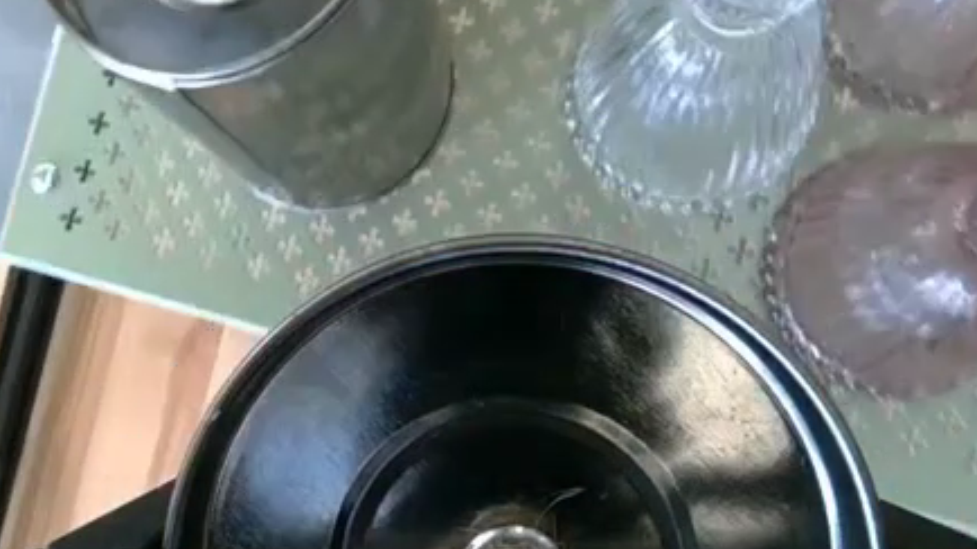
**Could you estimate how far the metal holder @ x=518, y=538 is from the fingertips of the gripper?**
about 3.0 centimetres

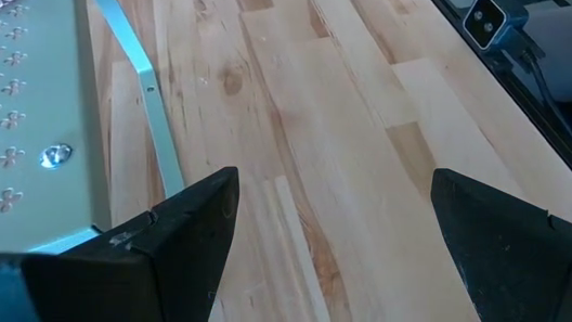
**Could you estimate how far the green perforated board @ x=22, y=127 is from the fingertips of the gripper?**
about 10.9 centimetres

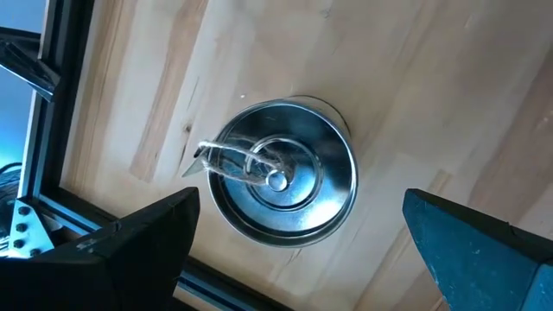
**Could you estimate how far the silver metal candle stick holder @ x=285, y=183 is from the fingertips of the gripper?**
about 3.0 centimetres

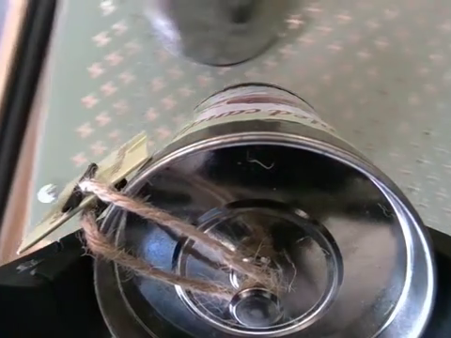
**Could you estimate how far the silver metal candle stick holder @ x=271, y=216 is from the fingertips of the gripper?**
about 4.0 centimetres

